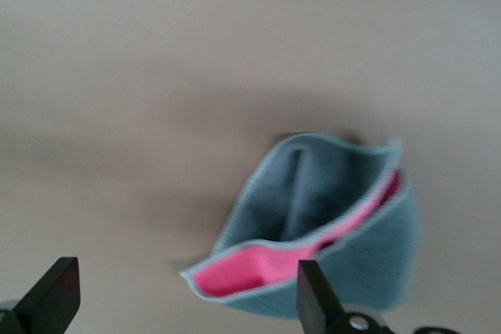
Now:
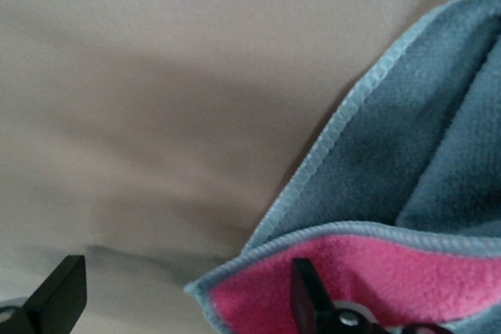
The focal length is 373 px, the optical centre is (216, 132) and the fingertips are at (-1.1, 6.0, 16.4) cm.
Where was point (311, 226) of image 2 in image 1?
[239, 242]
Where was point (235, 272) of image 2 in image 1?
[207, 265]
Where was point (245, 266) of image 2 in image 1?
[212, 262]
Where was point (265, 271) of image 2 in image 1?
[220, 264]
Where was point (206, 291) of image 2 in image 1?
[191, 275]
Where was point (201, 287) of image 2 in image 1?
[190, 276]
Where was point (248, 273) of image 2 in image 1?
[212, 265]
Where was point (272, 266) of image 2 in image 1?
[223, 261]
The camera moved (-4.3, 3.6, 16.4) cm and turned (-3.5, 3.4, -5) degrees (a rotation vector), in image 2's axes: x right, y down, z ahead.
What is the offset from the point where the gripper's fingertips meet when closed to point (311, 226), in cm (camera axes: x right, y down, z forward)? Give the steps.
Match in image 1: (239, 242)
Lens distortion: small
Without the rotation = (239, 242) rotated by (3.5, -3.4, 5) degrees = (208, 218)
Parallax in x = 208 − 311 = -103 px
Pixels from centre = 208 − 216 = -8 px
Depth = (focal length × move right − pixels from centre × move ahead) / parallax = (373 × (-4.3) − (-8) × 16.4) / (-103) = (-1603.9 − (-131.2)) / (-103) = -1472.7 / (-103) = 14.3 cm
Right of the camera = (x − centre x) × depth / focal length = (311 − 216) × 14.3 / 373 = 3.6 cm
Down from the camera = (y − centre y) × depth / focal length = (226 − 132) × 14.3 / 373 = 3.6 cm
From the fingertips = (right, down, depth) − fingertips = (3.6, 3.6, 14.3) − (-1.1, 6.0, 16.4) = (4.7, -2.4, -2.1) cm
If I closed now, would that point be between the fingertips? no
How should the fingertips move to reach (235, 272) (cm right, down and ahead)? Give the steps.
Match in image 1: (207, 265)
Lens distortion: small
Without the rotation = (207, 265) rotated by (3.5, -3.4, 5) degrees = (175, 238)
Parallax in x = 175 − 235 = -60 px
Pixels from centre = 175 − 216 = -41 px
Depth = (focal length × move right − pixels from centre × move ahead) / parallax = (373 × (-4.3) − (-41) × 16.4) / (-60) = (-1603.9 − (-672.4)) / (-60) = -931.5 / (-60) = 15.5 cm
Right of the camera = (x − centre x) × depth / focal length = (235 − 216) × 15.5 / 373 = 0.8 cm
Down from the camera = (y − centre y) × depth / focal length = (272 − 132) × 15.5 / 373 = 5.8 cm
From the fingertips = (right, down, depth) − fingertips = (0.8, 5.8, 15.5) − (-1.1, 6.0, 16.4) = (1.9, -0.2, -0.9) cm
If I closed now, would that point be between the fingertips? yes
